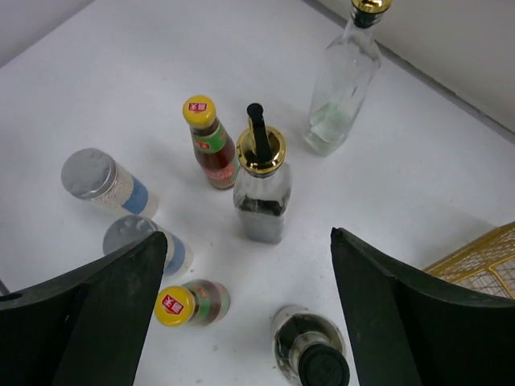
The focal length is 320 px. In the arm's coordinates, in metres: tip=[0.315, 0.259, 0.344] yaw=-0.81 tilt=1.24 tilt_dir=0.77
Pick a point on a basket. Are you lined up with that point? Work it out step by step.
Basket: pixel (481, 267)
Where the gripper would land if lowered vertically: (262, 289)
Error right in the picture ≈ 0.294 m
Error up in the picture ≈ 0.021 m
Picture right, in the arm's axes = (cos(yaw), sin(yaw)) = (cos(-0.81), sin(-0.81)) = (0.689, -0.724)
Picture up, in the arm's axes = (-sin(yaw), cos(yaw)) = (0.724, 0.689)
Move = error right * picture right + error up * picture up = 0.294 * (0.689, -0.724) + 0.021 * (0.724, 0.689) = (0.218, -0.198) m
Target = tip + move = (0.315, 0.259) + (0.218, -0.198) = (0.533, 0.061) m
Distance to move = sqrt(0.218^2 + (-0.198)^2) = 0.294 m
Lined up (within 0.02 m)? 0.294 >= 0.02, so no
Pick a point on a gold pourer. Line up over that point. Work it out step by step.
Gold pourer: pixel (261, 145)
Where the gripper would land if lowered vertically: (262, 289)
Error right in the picture ≈ 0.007 m
Error up in the picture ≈ 0.065 m
Picture right, in the arm's axes = (cos(yaw), sin(yaw)) = (cos(-0.81), sin(-0.81)) = (0.689, -0.724)
Picture up, in the arm's axes = (-sin(yaw), cos(yaw)) = (0.724, 0.689)
Move = error right * picture right + error up * picture up = 0.007 * (0.689, -0.724) + 0.065 * (0.724, 0.689) = (0.052, 0.040) m
Target = tip + move = (0.315, 0.259) + (0.052, 0.040) = (0.367, 0.299) m
Distance to move = sqrt(0.052^2 + 0.040^2) = 0.066 m
Lined up before the move (within 0.02 m)? 0.066 >= 0.02, so no
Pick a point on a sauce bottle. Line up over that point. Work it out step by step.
Sauce bottle: pixel (213, 145)
Where the gripper would land if lowered vertically: (262, 289)
Error right in the picture ≈ -0.050 m
Error up in the picture ≈ 0.149 m
Picture right, in the arm's axes = (cos(yaw), sin(yaw)) = (cos(-0.81), sin(-0.81)) = (0.689, -0.724)
Picture up, in the arm's axes = (-sin(yaw), cos(yaw)) = (0.724, 0.689)
Move = error right * picture right + error up * picture up = -0.050 * (0.689, -0.724) + 0.149 * (0.724, 0.689) = (0.073, 0.139) m
Target = tip + move = (0.315, 0.259) + (0.073, 0.139) = (0.388, 0.398) m
Distance to move = sqrt(0.073^2 + 0.139^2) = 0.157 m
Lined up before the move (within 0.02 m)? 0.157 >= 0.02, so no
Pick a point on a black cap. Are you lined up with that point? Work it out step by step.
Black cap: pixel (323, 365)
Where the gripper would land if lowered vertically: (262, 289)
Error right in the picture ≈ 0.043 m
Error up in the picture ≈ -0.064 m
Picture right, in the arm's axes = (cos(yaw), sin(yaw)) = (cos(-0.81), sin(-0.81)) = (0.689, -0.724)
Picture up, in the arm's axes = (-sin(yaw), cos(yaw)) = (0.724, 0.689)
Move = error right * picture right + error up * picture up = 0.043 * (0.689, -0.724) + (-0.064) * (0.724, 0.689) = (-0.017, -0.075) m
Target = tip + move = (0.315, 0.259) + (-0.017, -0.075) = (0.298, 0.184) m
Distance to move = sqrt((-0.017)^2 + (-0.075)^2) = 0.077 m
Lined up (within 0.02 m)? 0.077 >= 0.02, so no
